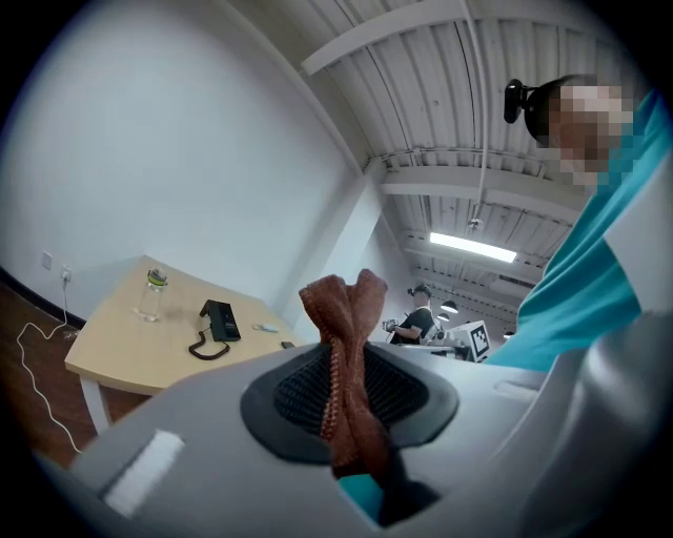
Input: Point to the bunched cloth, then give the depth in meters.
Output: <345, 348>, 0.10 m
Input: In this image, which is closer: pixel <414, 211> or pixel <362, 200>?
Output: Pixel <362, 200>.
